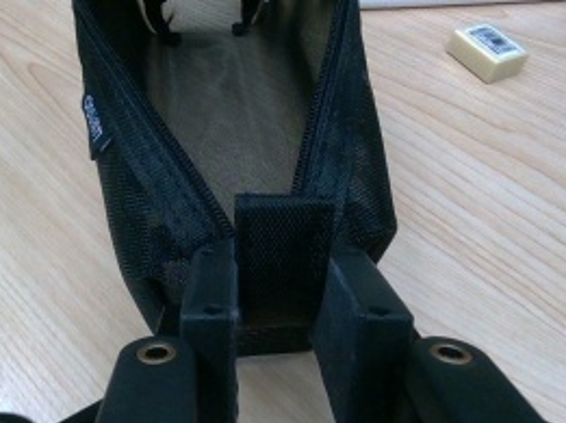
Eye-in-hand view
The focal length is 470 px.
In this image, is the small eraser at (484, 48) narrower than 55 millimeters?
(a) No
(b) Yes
b
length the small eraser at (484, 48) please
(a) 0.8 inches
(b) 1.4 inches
b
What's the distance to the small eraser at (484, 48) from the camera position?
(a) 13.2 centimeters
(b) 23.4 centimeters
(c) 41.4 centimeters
b
